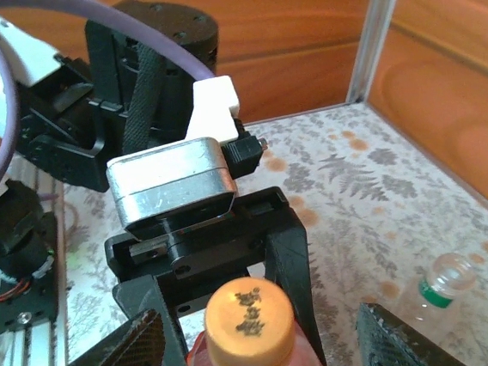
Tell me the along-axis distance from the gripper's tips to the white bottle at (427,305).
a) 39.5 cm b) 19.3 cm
b) 19.3 cm
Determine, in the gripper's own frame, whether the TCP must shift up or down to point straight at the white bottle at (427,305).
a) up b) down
b) down
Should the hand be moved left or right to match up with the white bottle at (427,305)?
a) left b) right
b) right
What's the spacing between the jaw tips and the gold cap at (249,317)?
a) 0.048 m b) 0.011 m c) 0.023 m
b) 0.011 m
